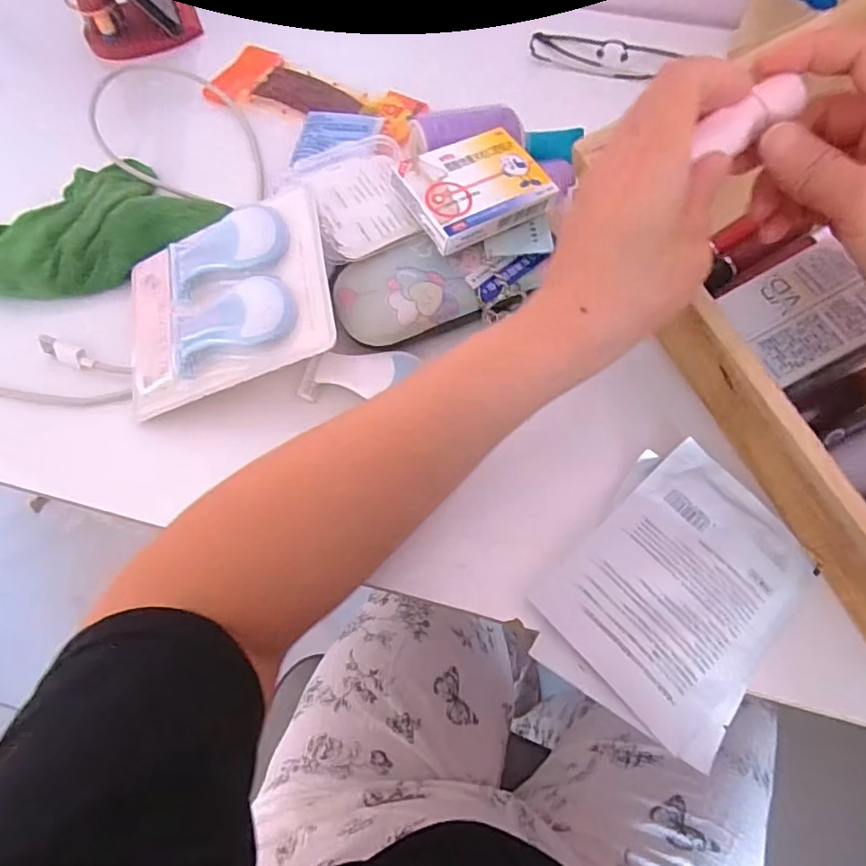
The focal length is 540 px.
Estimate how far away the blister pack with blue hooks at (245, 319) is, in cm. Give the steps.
Endpoints: (304, 190), (140, 421)
Real size ≈ 16.0 cm
Size in pixels = √((304 − 140)² + (421 − 190)²) = 283 px
Distance from the camera = focal length × real size ÷ size in pixels = 540 × 16.0 ÷ 283 = 30.5 cm
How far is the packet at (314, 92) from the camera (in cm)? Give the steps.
Endpoints: (220, 71), (418, 115)
Real size ≈ 16.1 cm
Size in pixels = √((418 − 220)² + (115 − 71)²) = 203 px
Distance from the camera = focal length × real size ÷ size in pixels = 540 × 16.1 ÷ 203 = 42.8 cm
